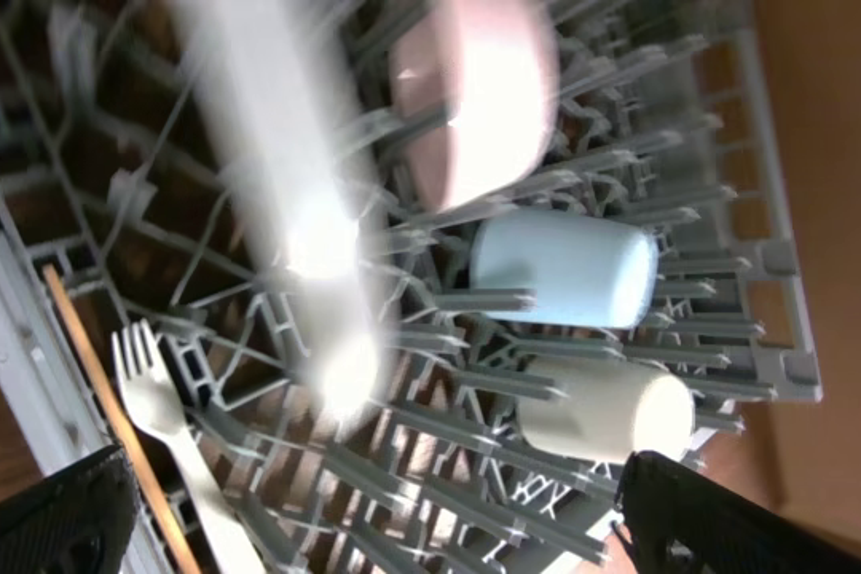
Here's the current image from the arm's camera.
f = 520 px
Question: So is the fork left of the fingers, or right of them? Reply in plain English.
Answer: Pretty sure it's left.

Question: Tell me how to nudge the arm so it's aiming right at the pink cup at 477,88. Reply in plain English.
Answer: You'd go 3.9 centimetres right and 5.7 centimetres up.

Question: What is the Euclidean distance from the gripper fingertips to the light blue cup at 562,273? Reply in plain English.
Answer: I'd put it at 21.9 centimetres.

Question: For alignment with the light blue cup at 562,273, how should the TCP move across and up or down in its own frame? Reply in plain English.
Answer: Move the gripper 9.9 centimetres right and 4.1 centimetres down.

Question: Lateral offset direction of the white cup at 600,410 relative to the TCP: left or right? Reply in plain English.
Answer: Right, as far as I can tell.

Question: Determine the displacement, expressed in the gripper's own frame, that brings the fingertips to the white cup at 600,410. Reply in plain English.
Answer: In the end effector's own frame, reaching the white cup at 600,410 takes a move of 12.9 centimetres right, 12.3 centimetres down and 17.7 centimetres forward.

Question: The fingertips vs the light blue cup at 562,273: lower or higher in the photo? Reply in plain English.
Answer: In the photo, the fingertips appear lower than the light blue cup at 562,273.

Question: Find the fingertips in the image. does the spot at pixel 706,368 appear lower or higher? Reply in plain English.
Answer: In the image, the spot at pixel 706,368 appears higher than the fingertips.

